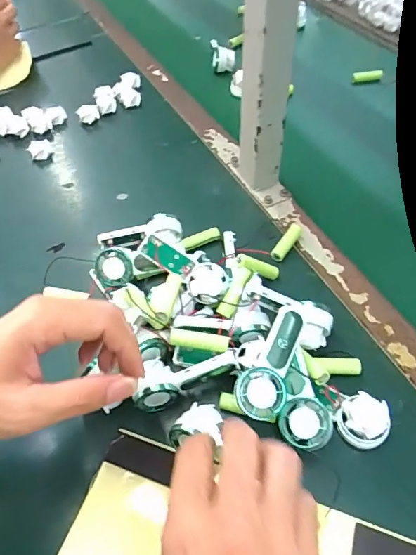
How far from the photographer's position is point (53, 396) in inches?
10.07

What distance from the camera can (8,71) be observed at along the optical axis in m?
0.851

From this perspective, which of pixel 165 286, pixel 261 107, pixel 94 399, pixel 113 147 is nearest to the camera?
pixel 94 399

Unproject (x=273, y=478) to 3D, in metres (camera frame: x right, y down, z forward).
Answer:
(0.035, 0.109, 0.225)

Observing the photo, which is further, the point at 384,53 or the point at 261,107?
the point at 384,53

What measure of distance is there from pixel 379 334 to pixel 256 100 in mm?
279

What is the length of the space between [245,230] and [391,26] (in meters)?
0.630

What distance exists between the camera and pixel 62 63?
0.872 metres

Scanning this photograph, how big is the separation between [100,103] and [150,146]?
0.461 ft

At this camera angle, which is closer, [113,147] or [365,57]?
[113,147]

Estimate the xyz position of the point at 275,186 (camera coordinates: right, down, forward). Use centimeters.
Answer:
(9.0, -12.0, 54.9)

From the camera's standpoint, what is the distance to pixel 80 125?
2.251 feet

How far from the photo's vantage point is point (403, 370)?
0.393 metres

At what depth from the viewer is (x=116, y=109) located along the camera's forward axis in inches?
27.45

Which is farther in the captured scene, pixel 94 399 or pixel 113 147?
pixel 113 147

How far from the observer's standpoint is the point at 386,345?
410 millimetres

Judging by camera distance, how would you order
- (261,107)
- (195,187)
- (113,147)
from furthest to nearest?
(113,147) → (195,187) → (261,107)

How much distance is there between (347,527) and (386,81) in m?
0.699

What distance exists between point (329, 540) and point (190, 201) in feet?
1.302

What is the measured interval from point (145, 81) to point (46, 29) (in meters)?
0.441

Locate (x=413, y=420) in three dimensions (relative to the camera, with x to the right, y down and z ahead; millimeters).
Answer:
(181, 126, 366)

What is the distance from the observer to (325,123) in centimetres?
70.2

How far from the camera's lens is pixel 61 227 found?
0.548m
